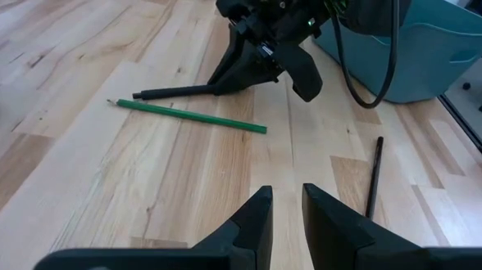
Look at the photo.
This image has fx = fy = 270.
Input: Relative to the gripper's current aim, how far over and up or down is the green pencil?
A. 16 centimetres right and 1 centimetre up B. 16 centimetres left and 1 centimetre up
Output: B.
Input: With depth held fixed, what translation aligns the gripper with the teal bin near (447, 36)?
A. 21 centimetres right and 8 centimetres up B. 21 centimetres left and 8 centimetres down C. 21 centimetres right and 8 centimetres down D. 21 centimetres left and 8 centimetres up
Output: A.
Input: Along the approach direction, how far must the gripper still advance to reach the teal bin?
A. 25 centimetres B. 42 centimetres
Output: A.
Input: Along the line the hand is pointing, how far ahead of the fingertips does the green pencil lie?
A. 39 centimetres B. 19 centimetres C. 80 centimetres
Output: B.
